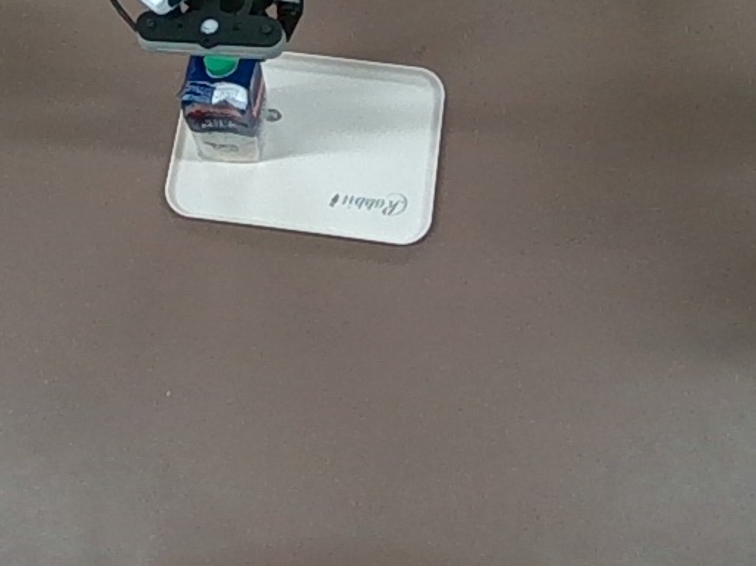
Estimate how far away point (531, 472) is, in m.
1.006
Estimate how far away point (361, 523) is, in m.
0.989
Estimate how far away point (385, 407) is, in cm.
103.2
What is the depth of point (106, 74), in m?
1.178
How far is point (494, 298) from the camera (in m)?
1.070
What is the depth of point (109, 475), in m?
1.016
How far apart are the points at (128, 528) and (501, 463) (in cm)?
39.1
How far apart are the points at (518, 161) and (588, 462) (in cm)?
33.8
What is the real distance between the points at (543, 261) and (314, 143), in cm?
29.2
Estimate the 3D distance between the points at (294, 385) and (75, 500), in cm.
25.5
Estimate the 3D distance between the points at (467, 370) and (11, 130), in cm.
59.7
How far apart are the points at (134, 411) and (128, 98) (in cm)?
36.7
